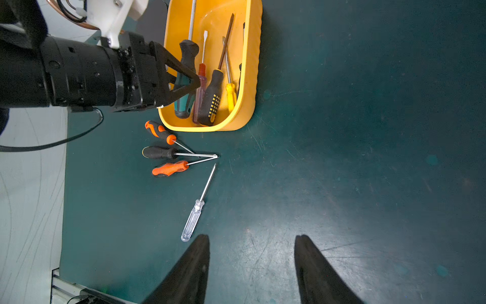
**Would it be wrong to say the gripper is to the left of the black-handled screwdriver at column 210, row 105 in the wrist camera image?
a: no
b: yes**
b: yes

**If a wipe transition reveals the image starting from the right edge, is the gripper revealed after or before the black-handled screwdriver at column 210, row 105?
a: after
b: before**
b: before

